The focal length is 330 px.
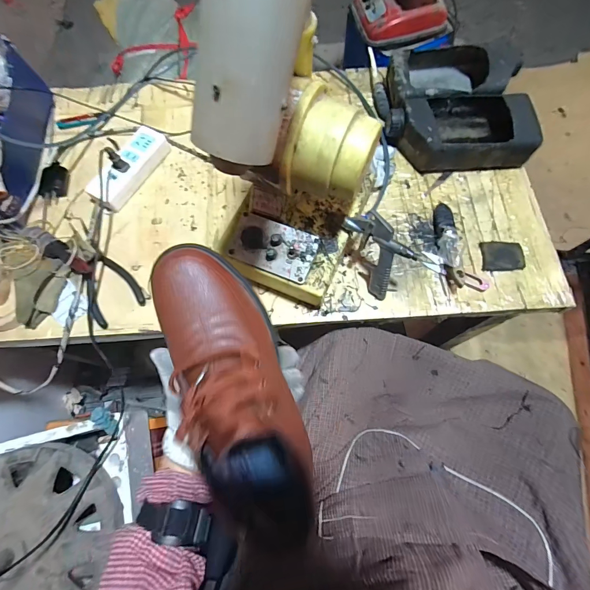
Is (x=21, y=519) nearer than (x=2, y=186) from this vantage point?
No

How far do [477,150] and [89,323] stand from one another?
65.2cm

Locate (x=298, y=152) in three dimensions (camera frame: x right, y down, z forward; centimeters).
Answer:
(0.4, -15.0, 34.7)

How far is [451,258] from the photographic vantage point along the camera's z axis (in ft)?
1.572

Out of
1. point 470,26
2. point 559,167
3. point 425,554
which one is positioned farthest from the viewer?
point 470,26

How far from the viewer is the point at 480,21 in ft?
4.741

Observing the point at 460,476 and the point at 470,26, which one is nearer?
the point at 460,476

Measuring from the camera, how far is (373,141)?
0.340 m

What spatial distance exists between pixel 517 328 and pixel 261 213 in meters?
0.965

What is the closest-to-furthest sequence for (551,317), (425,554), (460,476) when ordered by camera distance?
(425,554), (460,476), (551,317)

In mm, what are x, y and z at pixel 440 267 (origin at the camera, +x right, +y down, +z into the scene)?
(223, -43, 503)

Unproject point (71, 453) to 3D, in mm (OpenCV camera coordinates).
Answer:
(-382, 270, 561)

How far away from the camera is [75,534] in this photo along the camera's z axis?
0.517 m

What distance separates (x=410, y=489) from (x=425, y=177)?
1.552ft

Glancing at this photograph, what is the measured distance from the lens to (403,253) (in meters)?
0.423

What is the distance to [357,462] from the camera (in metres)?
0.425

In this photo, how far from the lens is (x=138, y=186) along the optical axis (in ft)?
1.855

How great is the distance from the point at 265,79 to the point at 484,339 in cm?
95.2

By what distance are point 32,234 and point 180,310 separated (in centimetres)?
40.4

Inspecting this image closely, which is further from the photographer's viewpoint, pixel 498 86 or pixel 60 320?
pixel 498 86

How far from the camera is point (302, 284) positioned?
438 mm

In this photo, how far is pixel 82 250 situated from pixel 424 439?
1.924 ft

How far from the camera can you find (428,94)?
1.786 ft
